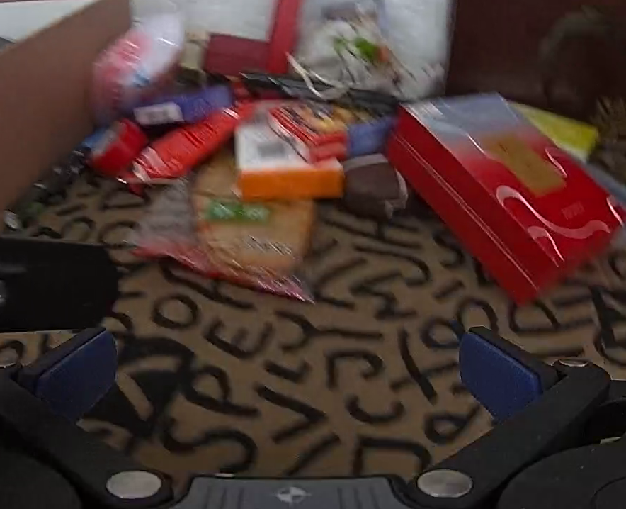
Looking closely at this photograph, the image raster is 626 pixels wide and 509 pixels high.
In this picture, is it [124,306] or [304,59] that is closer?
[124,306]

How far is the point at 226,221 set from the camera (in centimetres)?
31.7

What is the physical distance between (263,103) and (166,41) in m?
0.09

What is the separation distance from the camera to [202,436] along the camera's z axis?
0.734 feet

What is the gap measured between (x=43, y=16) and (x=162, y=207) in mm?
307

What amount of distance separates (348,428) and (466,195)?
0.488ft

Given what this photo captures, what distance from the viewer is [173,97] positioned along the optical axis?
37.5 cm

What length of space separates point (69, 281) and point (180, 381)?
0.15 m

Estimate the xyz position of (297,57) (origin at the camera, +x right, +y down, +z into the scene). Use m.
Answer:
(-0.012, -0.152, 0.392)

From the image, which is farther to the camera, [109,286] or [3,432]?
[109,286]

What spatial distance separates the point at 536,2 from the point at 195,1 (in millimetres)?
348

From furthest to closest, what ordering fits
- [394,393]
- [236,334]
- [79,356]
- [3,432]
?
[236,334] > [394,393] > [79,356] > [3,432]

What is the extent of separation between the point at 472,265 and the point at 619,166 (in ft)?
0.73

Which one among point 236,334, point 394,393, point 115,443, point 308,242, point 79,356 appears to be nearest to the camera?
point 79,356

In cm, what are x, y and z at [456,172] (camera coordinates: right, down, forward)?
(8.4, -4.7, 29.9)

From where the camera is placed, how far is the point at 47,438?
6.6 centimetres

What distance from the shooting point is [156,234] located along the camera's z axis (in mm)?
299

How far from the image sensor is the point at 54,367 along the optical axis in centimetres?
10.0

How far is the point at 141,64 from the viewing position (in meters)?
0.35

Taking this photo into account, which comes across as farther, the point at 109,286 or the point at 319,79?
the point at 319,79

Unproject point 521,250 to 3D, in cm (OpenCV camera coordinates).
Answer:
(11.3, -0.1, 27.2)

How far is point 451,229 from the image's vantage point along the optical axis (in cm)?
31.4

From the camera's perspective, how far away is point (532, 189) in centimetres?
29.3
